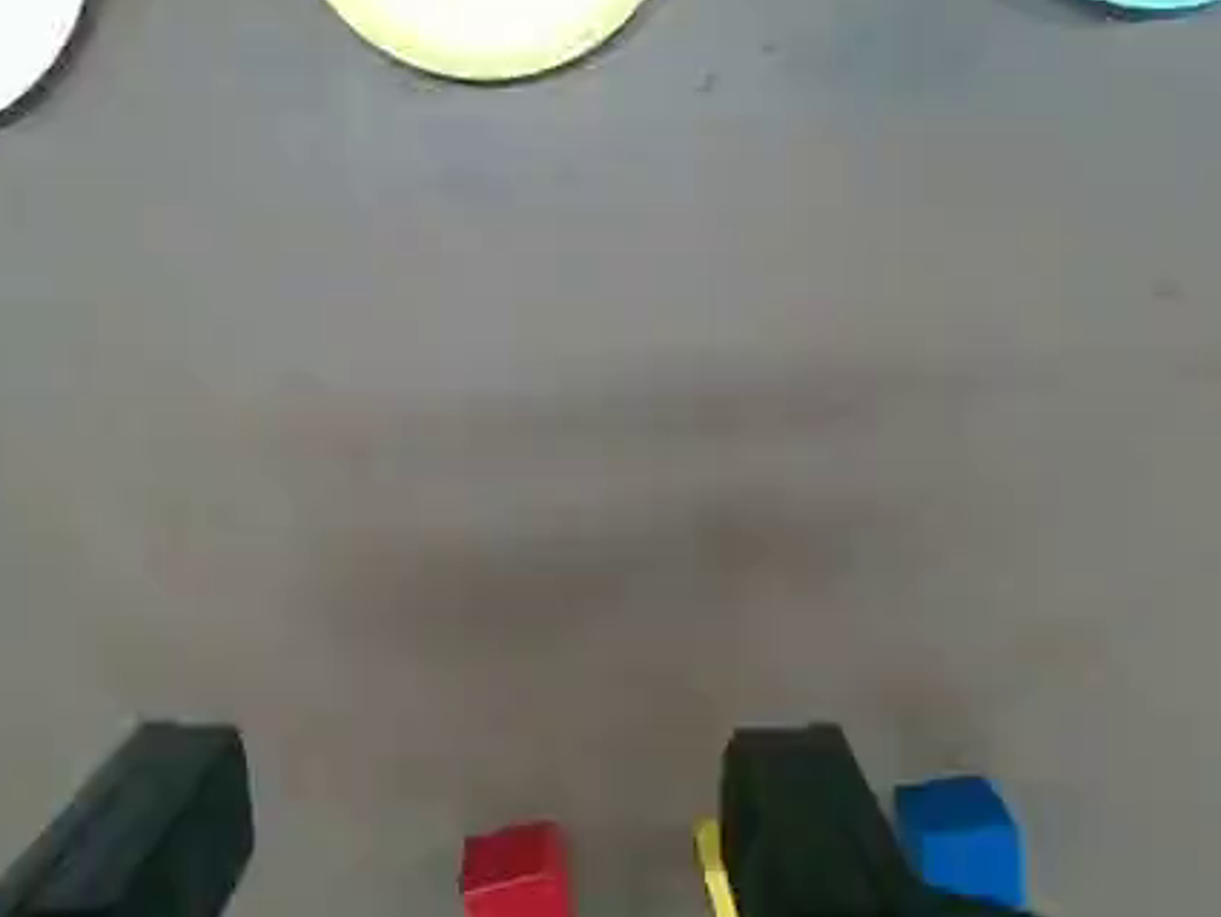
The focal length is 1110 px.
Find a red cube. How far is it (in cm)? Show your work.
Location: (514, 892)
Endpoints: (462, 903), (570, 890)
Span in pixels = sqrt((570 - 462)^2 + (903 - 890)^2) = 109 px
True span: about 5.5 cm
Distance from the camera = focal length * true span / span in pixels = 1110 * 5.5 / 109 = 56.0 cm
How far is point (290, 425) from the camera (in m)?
0.563
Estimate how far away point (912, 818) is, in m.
0.578
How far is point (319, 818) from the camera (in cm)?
60.3
